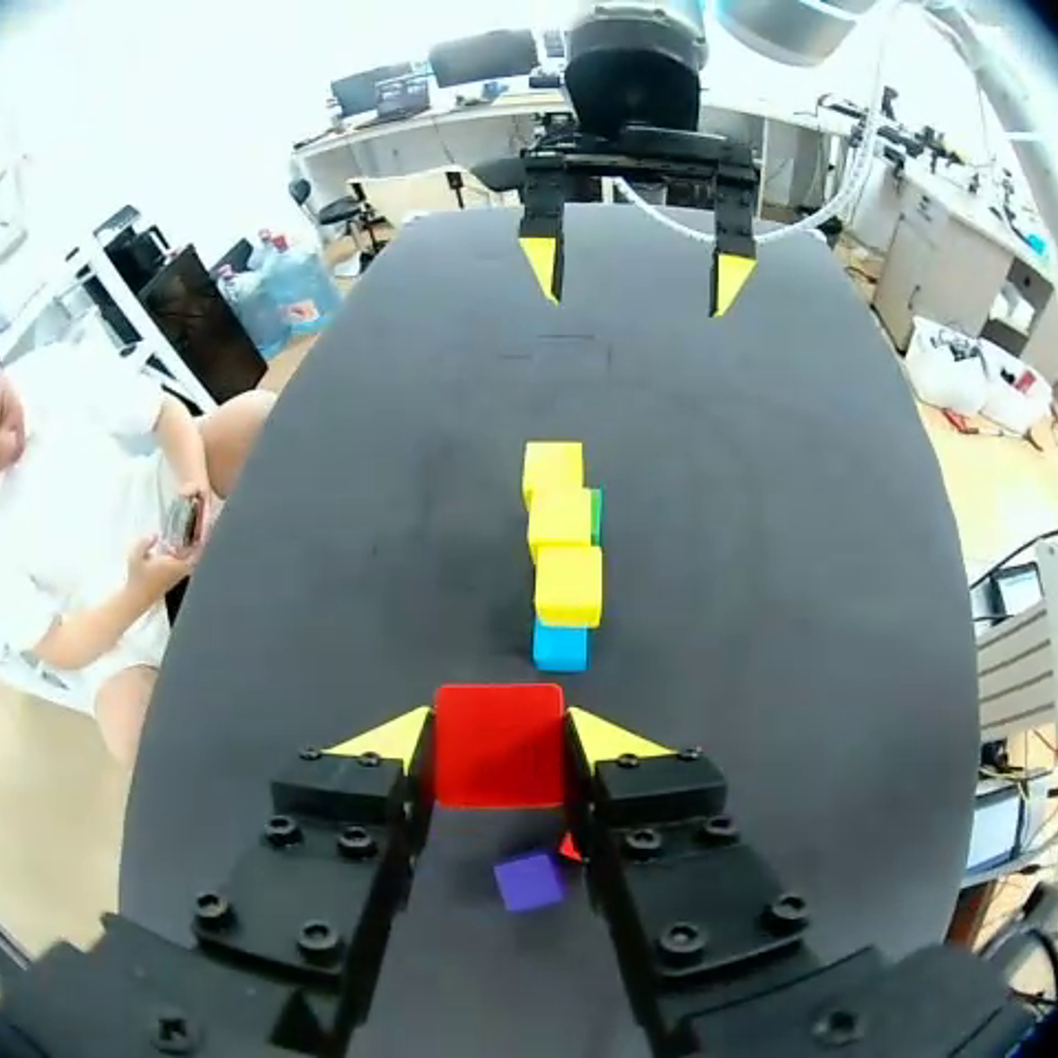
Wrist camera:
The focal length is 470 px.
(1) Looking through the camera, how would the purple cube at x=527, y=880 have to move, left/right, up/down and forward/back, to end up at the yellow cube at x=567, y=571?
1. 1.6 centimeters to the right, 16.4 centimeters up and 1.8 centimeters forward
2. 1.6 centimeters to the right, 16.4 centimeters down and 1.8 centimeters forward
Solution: 1.
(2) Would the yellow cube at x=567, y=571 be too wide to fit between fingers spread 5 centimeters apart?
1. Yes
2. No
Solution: 2.
